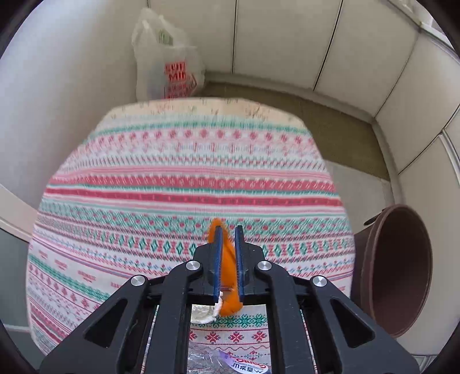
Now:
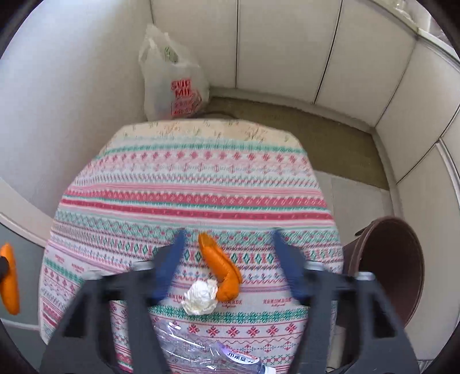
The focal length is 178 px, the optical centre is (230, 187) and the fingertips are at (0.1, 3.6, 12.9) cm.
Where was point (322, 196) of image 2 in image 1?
[331, 180]
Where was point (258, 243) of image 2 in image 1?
[264, 233]
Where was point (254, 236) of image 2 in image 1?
[259, 225]
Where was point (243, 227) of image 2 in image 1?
[246, 214]
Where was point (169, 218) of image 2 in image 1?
[159, 204]
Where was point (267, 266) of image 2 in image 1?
[275, 260]
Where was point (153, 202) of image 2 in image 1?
[141, 186]
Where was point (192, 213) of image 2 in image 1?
[185, 198]
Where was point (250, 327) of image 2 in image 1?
[256, 331]
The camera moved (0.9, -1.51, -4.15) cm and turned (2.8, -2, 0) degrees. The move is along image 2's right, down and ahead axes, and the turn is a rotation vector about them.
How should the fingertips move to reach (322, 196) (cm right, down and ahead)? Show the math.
Match in image 1: (331, 180)
Lens distortion: too large to triangulate
Depth ≈ 30.8 cm
Right of the camera ≈ 17.6 cm
Down from the camera ≈ 1.6 cm
Offset = (right, down, depth) − fingertips = (17.6, 1.6, 30.8) − (0.1, 3.6, 12.9) = (17.5, -2.0, 17.9) cm
Between the fingers? no
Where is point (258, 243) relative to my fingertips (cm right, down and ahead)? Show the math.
Match in image 1: (264, 233)
Lens distortion: small
With the camera's turn undone = (264, 233) rotated by (-2.8, 2, 0) degrees = (271, 243)
Disparity in x = 271 − 258 = 13 px
Pixels from centre = 271 − 230 = 41 px
Depth = (focal length × move right − pixels from centre × move ahead) / disparity = (178 × 0.9 − 41 × (-4.15)) / 13 = (160.2 − (-170.15)) / 13 = 330.35 / 13 = 25.4 cm
Right of the camera ≈ 4.3 cm
Down from the camera ≈ 8.3 cm
Offset = (right, down, depth) − fingertips = (4.3, 8.3, 25.4) − (0.1, 3.6, 12.9) = (4.2, 4.7, 12.5) cm
Between the fingers? no
